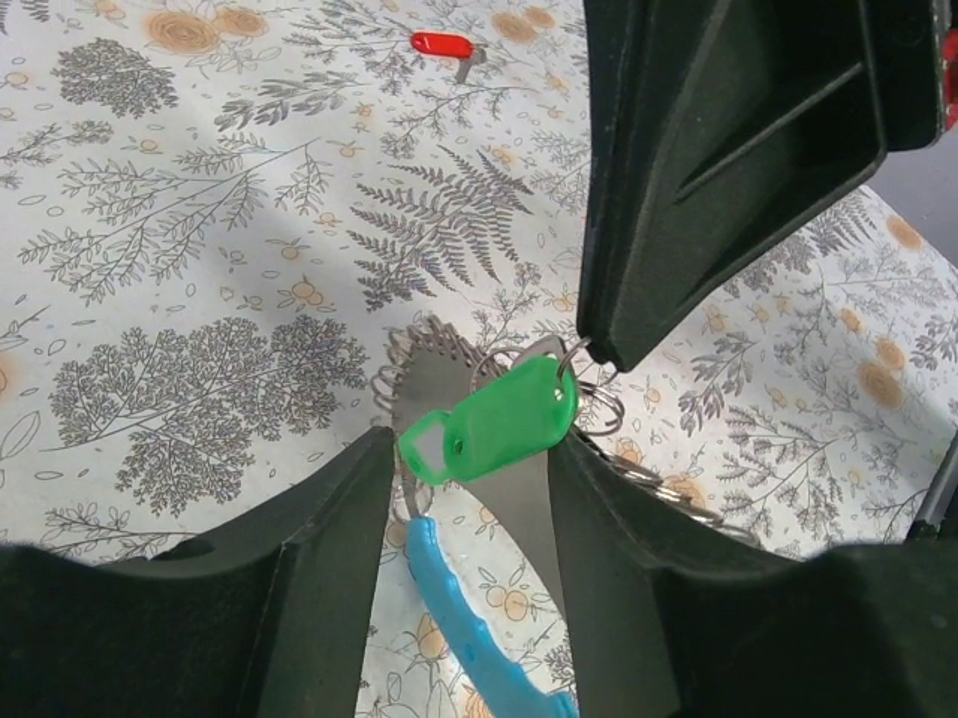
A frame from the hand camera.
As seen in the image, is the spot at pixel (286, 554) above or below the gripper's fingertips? Below.
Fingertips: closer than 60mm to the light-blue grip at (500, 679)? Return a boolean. False
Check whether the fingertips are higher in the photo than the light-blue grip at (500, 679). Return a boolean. True.
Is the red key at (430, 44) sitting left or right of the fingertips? Left.
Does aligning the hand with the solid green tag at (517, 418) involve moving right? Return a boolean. True
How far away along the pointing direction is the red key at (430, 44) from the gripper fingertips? 38.3cm.
